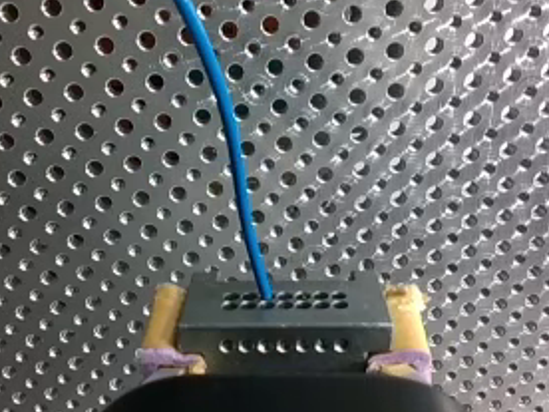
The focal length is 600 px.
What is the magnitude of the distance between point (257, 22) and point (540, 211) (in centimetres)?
18.6

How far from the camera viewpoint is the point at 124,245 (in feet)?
1.085

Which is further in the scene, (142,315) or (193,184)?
(142,315)

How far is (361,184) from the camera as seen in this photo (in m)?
0.317

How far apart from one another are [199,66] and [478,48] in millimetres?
135

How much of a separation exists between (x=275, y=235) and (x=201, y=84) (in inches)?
3.56

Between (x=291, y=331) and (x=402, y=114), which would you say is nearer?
(x=291, y=331)

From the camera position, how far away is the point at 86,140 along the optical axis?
1.002 ft

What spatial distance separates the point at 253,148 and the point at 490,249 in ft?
0.477

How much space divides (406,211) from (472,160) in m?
0.043

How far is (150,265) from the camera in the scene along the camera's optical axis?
338 millimetres

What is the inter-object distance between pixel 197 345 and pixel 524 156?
265 mm

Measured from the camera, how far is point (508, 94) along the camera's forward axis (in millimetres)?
303

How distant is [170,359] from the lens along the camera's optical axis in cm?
9.9

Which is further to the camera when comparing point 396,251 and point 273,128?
point 396,251

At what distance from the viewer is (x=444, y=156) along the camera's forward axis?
31.5 centimetres

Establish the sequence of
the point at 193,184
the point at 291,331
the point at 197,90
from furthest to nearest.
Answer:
the point at 193,184, the point at 197,90, the point at 291,331

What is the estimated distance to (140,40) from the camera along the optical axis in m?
0.289

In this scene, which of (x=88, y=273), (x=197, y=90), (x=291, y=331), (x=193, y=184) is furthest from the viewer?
(x=88, y=273)

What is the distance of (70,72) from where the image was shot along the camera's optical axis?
28.9cm

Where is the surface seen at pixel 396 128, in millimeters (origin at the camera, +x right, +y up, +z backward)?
(64, 40, -311)

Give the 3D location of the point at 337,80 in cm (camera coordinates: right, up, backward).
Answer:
(3.1, 6.3, -30.1)

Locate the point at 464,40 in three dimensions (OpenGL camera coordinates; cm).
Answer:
(9.2, 8.0, -29.2)
